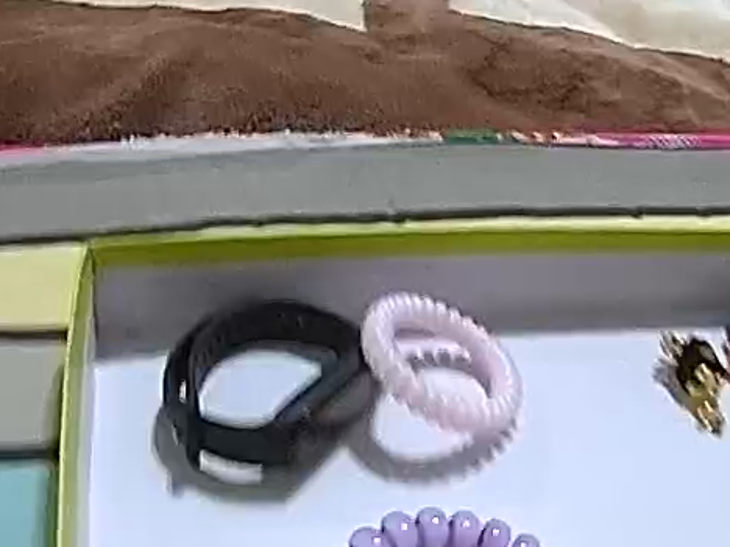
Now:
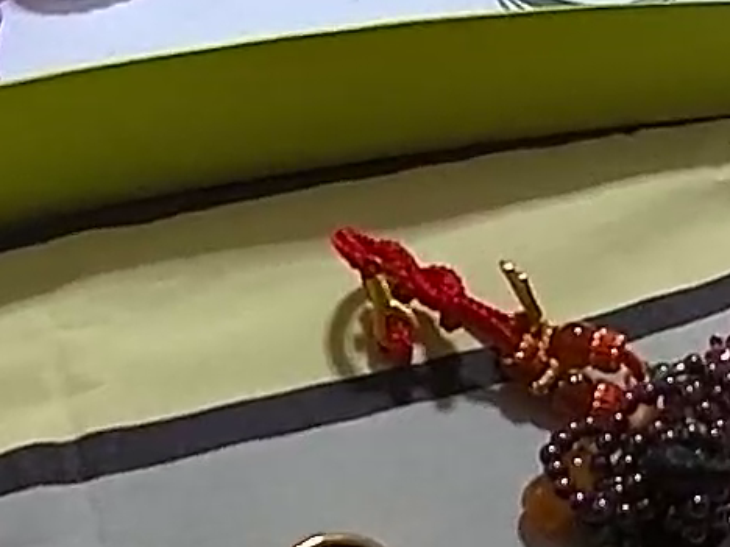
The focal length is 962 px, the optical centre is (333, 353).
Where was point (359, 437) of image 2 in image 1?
out of view
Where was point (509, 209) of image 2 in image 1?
out of view
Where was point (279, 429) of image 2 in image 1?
out of view
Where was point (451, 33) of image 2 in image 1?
out of view
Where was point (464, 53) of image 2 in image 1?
out of view
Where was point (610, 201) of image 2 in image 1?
out of view
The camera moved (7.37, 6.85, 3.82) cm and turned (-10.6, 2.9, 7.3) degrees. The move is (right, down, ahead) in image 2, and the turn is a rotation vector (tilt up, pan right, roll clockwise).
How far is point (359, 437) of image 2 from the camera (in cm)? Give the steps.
Same point in image 1: out of view, so can't triangulate
Depth ≈ 14.6 cm
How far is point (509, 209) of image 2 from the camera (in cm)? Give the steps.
Same point in image 1: out of view, so can't triangulate
Depth ≈ 17.9 cm
